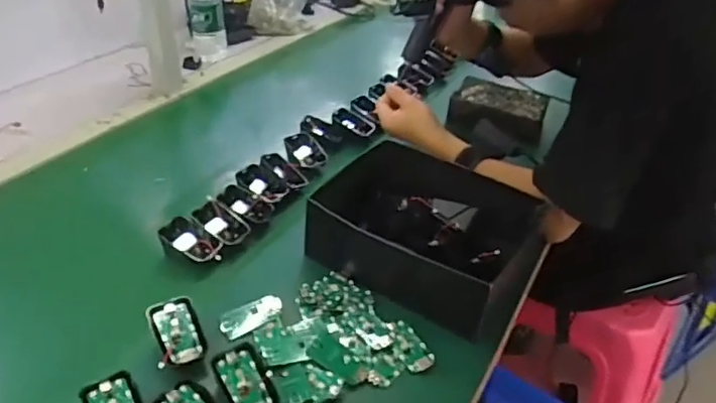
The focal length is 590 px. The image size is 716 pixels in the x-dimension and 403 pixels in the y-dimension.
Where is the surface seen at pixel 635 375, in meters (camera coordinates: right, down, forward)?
(0.497, 0.311, 1.051)

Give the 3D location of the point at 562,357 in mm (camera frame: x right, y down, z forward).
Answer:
(505, 385, 1451)

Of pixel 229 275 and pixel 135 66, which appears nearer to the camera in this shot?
pixel 229 275

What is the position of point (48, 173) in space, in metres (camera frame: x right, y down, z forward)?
(-0.435, -0.039, 0.827)

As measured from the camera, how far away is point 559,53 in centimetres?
103.7

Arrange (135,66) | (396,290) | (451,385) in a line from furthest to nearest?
1. (135,66)
2. (396,290)
3. (451,385)

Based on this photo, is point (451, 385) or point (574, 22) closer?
point (451, 385)

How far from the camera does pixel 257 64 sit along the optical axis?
4.498ft

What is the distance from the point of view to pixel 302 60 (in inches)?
55.12

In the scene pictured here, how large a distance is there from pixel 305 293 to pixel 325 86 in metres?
0.81

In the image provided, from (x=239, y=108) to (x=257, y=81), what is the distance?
0.336 ft

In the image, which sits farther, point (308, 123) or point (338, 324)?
point (308, 123)

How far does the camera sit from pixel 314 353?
0.58 metres

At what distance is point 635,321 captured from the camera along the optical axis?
102.3 cm

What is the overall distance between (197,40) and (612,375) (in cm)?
103.4

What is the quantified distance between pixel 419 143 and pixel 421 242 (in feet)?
0.77

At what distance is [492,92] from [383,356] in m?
0.64

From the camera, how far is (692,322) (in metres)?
1.43

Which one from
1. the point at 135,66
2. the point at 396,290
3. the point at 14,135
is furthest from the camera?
the point at 135,66

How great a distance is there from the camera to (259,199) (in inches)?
30.48

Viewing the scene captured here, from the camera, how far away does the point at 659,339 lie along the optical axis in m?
1.04

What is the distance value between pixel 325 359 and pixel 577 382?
106.1cm

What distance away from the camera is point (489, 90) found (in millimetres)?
1091
